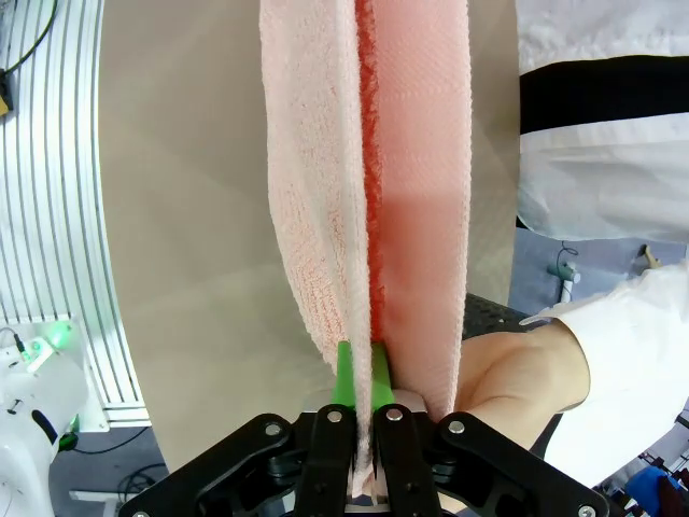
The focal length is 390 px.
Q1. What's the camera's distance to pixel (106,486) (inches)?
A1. Around 56.3 inches.

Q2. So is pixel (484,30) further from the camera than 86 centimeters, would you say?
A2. nope

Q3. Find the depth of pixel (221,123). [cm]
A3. 43.0 centimeters.

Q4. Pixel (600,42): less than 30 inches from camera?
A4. yep

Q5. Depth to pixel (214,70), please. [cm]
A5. 40.9 centimeters, roughly.

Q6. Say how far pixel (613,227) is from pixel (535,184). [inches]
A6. About 5.4 inches, straight-line.

